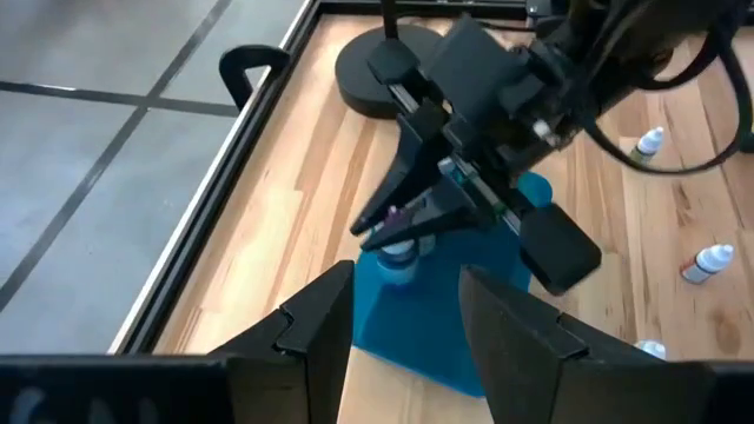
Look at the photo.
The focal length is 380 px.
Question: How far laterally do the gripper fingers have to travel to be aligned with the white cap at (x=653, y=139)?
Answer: Best guess: 24.7cm right.

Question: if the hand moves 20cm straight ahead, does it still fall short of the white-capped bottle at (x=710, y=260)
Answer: no

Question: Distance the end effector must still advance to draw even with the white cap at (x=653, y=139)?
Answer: 26.4cm along the approach axis.

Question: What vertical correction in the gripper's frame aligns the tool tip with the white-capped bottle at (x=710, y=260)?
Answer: Move the gripper 8.0cm down.

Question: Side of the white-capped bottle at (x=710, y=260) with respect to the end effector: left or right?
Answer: Confirmed: right.

